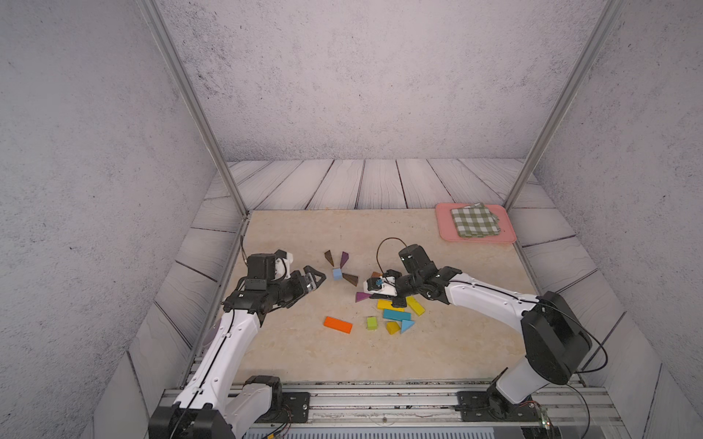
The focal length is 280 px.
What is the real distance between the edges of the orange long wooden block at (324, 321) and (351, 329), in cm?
9.2
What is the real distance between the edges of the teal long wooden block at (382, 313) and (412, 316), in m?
0.101
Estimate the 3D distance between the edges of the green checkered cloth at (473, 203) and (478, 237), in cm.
17.5
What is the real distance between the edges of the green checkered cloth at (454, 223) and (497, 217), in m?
0.191
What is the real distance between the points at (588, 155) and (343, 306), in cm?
88.5
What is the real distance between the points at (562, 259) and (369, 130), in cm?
79.7
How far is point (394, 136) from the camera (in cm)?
101.2
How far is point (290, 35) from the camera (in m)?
0.773
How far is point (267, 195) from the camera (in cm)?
120.7
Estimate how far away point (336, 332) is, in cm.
88.9
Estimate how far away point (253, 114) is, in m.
0.944
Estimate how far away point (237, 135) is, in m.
0.997
